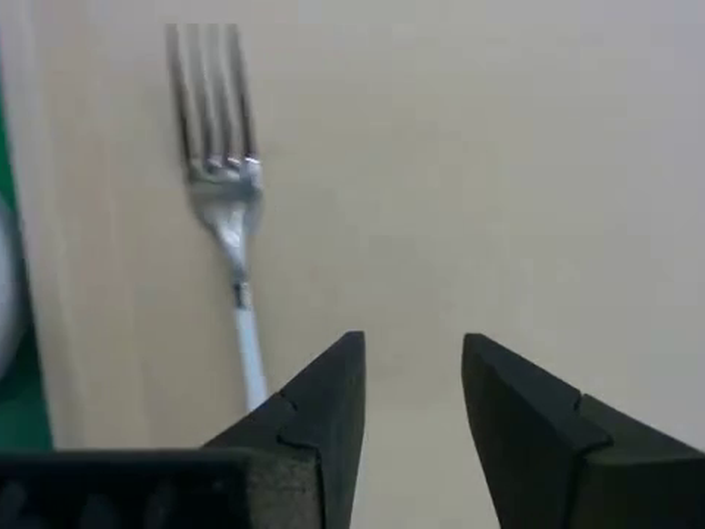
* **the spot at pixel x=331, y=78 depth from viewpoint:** 8 inches
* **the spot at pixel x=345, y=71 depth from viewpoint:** 9 inches
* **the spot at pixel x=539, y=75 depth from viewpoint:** 10 inches
